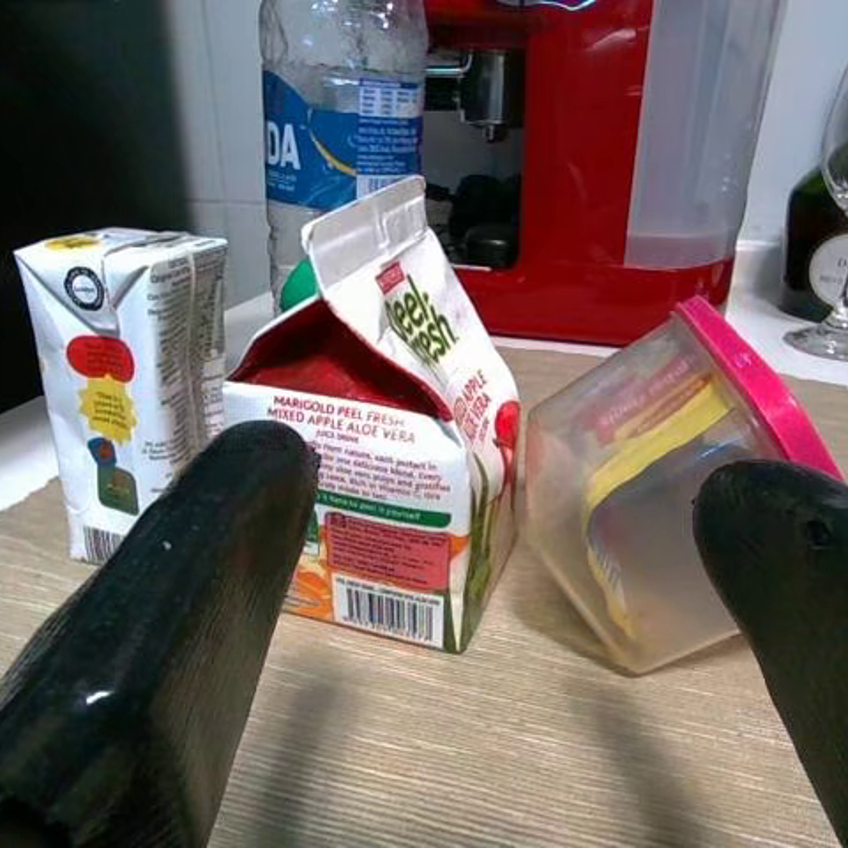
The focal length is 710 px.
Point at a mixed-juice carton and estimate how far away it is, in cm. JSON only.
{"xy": [389, 495], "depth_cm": 17.2}
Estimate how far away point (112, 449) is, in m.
0.201
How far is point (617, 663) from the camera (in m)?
0.187
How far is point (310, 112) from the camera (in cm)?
24.5
